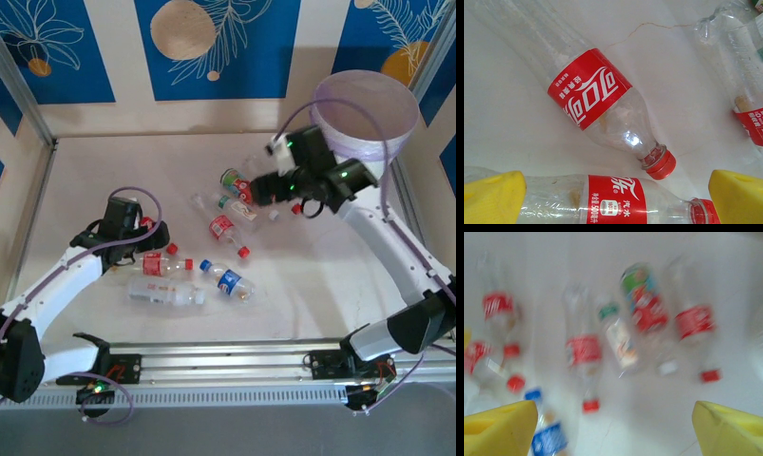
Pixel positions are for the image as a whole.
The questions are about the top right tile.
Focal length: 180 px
Prompt: Gripper pointing at the red-labelled bottle at (613, 203) with under 0.03 m of offset from its axis? Reply YES or NO.
Response: NO.

Prompt: How far forward is the red-labelled bottle at (613, 203), measured from the fingertips along where the gripper points?
Response: 0.025 m.

